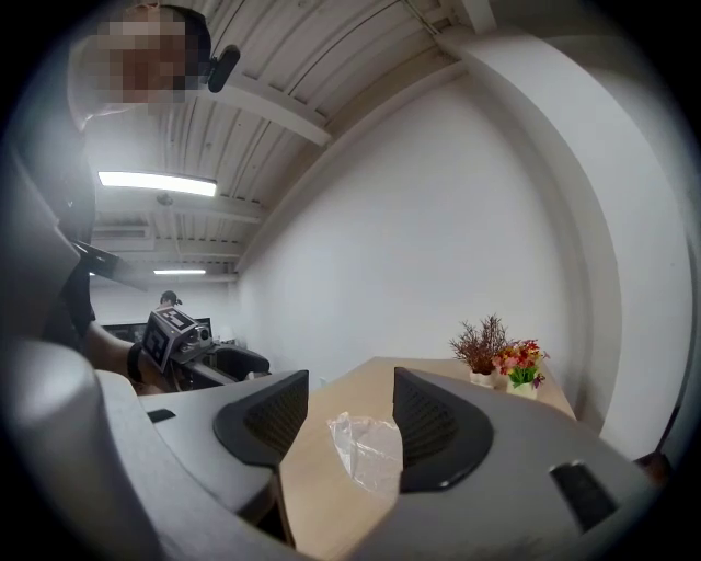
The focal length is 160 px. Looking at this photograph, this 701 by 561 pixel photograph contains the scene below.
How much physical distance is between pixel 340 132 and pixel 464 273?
1698mm

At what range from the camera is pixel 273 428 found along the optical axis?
6.3 centimetres

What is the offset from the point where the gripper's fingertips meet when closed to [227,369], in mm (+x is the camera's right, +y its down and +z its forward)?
(-213, 100, 123)

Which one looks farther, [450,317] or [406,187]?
[406,187]

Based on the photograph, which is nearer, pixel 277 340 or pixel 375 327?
pixel 375 327

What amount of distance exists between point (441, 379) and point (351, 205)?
1505mm

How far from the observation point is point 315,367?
5.746 ft

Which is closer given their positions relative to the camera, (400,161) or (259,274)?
(400,161)

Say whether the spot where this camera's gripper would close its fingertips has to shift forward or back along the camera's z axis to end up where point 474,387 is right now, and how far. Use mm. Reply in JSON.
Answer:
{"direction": "back", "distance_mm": 45}

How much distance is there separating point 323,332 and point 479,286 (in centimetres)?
141.0

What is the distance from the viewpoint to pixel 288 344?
2.179 metres

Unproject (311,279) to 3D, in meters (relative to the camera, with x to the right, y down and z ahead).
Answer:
(-0.450, -0.028, 1.775)

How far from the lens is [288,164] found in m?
1.945

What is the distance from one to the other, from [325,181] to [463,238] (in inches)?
58.44

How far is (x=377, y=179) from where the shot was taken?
120.0 cm

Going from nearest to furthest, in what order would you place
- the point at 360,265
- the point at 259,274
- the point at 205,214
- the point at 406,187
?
the point at 406,187
the point at 360,265
the point at 205,214
the point at 259,274

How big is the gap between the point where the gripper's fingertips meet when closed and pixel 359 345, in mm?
1317

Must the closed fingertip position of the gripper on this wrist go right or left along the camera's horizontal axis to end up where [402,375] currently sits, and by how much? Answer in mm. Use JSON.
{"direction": "right", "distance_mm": 38}

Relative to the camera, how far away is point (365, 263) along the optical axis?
1.296m

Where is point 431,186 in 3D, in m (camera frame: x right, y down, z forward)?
(0.511, -0.626, 0.932)

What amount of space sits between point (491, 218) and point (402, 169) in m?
0.707

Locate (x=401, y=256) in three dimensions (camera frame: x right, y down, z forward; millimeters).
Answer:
(333, -175, 1094)

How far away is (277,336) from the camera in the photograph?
2.400m

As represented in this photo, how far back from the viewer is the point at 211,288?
4.134 metres

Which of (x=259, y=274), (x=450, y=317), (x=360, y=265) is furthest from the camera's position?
(x=259, y=274)

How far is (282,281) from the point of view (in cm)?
225.1

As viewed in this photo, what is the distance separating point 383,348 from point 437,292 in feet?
1.890
